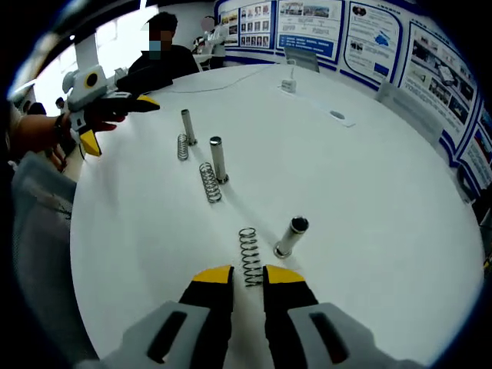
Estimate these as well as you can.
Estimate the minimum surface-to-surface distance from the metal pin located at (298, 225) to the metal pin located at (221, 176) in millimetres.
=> 90
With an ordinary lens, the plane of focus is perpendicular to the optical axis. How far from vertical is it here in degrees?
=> 50
